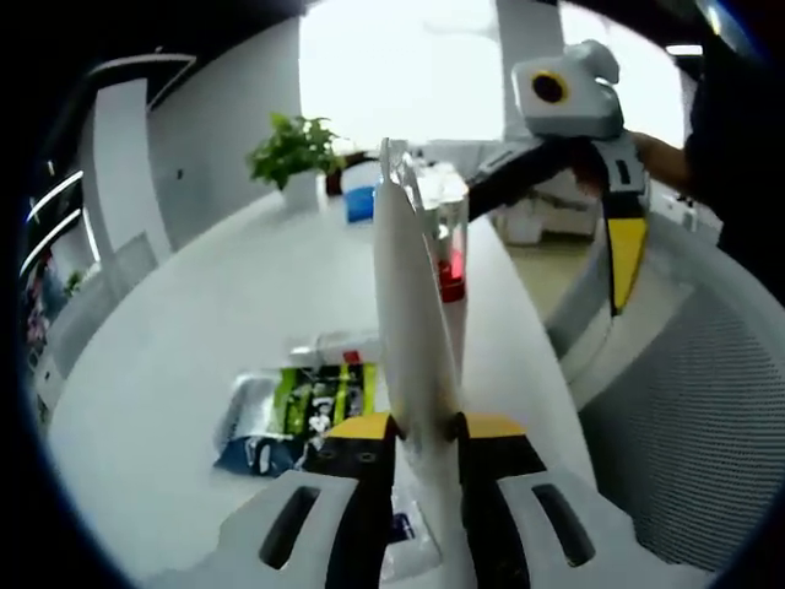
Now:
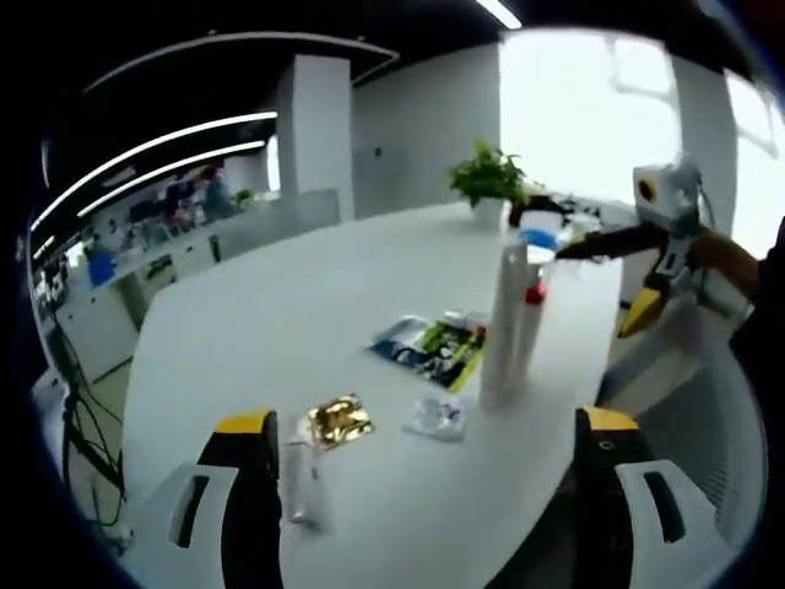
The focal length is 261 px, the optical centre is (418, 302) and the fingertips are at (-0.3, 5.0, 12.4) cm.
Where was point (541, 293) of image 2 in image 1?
[456, 268]
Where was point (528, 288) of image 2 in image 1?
[438, 260]
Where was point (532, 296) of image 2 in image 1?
[447, 271]
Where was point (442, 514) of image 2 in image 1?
out of view
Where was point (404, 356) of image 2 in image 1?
[266, 458]
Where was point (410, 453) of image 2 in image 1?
out of view
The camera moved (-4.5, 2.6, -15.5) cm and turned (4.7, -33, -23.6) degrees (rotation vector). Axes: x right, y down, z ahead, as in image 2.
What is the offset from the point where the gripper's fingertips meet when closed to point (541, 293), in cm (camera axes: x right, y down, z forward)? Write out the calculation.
Same point in image 1: (456, 268)
Lens distortion: too large to triangulate
Estimated depth ≈ 24.3 cm
Right of the camera ≈ 12.5 cm
Down from the camera ≈ -0.9 cm
From the fingertips = (right, down, depth) - fingertips = (12.5, -0.9, 24.3) - (-0.3, 5.0, 12.4) = (12.8, -5.9, 11.9) cm
Between the fingers? no
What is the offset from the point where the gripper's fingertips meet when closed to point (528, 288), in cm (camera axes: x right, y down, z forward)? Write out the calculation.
Same point in image 1: (438, 260)
Lens distortion: too large to triangulate
Estimated depth ≈ 24.2 cm
Right of the camera ≈ 10.9 cm
Down from the camera ≈ -1.3 cm
From the fingertips = (right, down, depth) - fingertips = (10.9, -1.3, 24.2) - (-0.3, 5.0, 12.4) = (11.2, -6.3, 11.8) cm
Between the fingers? no
